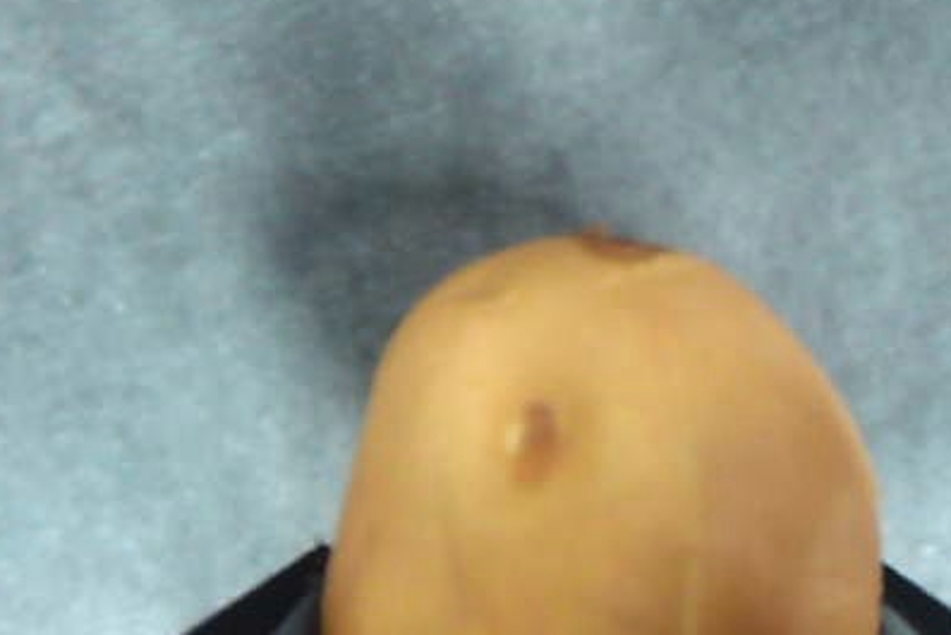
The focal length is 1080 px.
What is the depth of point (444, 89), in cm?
13.7
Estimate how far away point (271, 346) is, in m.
0.147
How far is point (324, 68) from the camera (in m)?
0.137
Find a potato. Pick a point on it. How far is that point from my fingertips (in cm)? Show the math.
Where the fingertips would meet: at (600, 571), depth ≈ 13.4 cm
Potato: at (600, 605), depth ≈ 9.0 cm
Ahead = object depth - fingertip depth = 9.0 - 13.4 = -4.4 cm
Right of the fingertips ≈ 0.0 cm
Down from the fingertips ≈ -0.6 cm
Distance = sqrt(ahead^2 + right^2 + down^2) = sqrt((-4.4)^2 + 0.0^2 + (-0.6)^2) = 4.4 cm
